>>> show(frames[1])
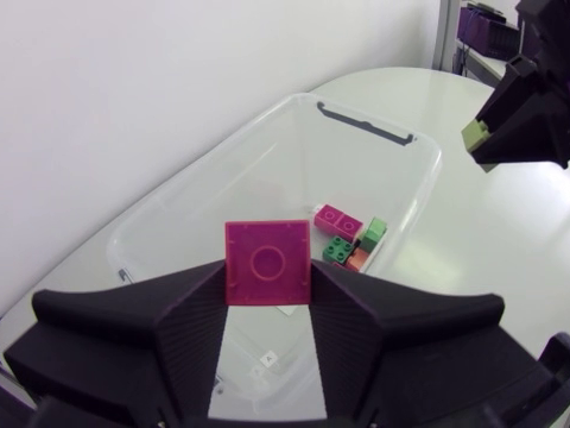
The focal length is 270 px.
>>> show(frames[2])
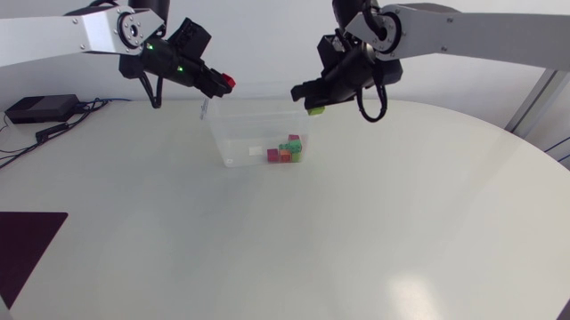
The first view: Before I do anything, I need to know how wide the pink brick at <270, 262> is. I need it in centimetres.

Around 3.3 cm.

